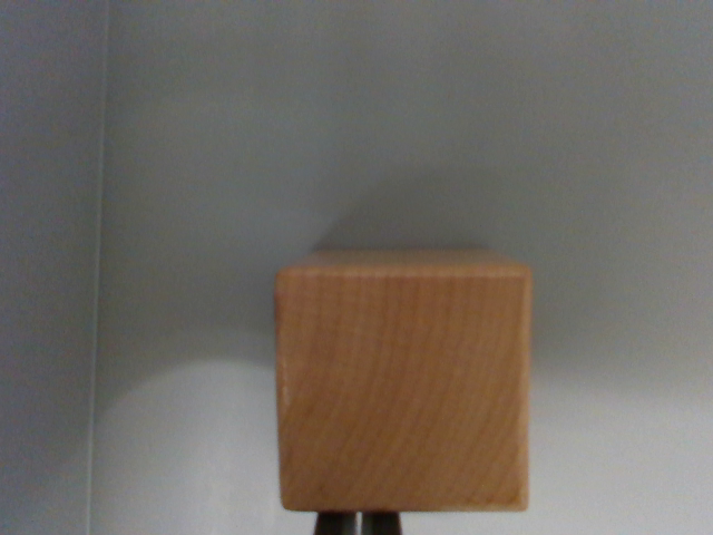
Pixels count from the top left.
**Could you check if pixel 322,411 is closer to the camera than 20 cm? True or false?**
True

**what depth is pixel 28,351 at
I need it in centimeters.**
16.4 cm

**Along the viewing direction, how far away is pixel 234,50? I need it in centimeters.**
15.5 cm

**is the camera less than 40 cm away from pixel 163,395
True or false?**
True

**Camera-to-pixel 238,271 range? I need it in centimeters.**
16.1 cm

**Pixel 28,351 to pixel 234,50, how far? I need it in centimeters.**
8.6 cm

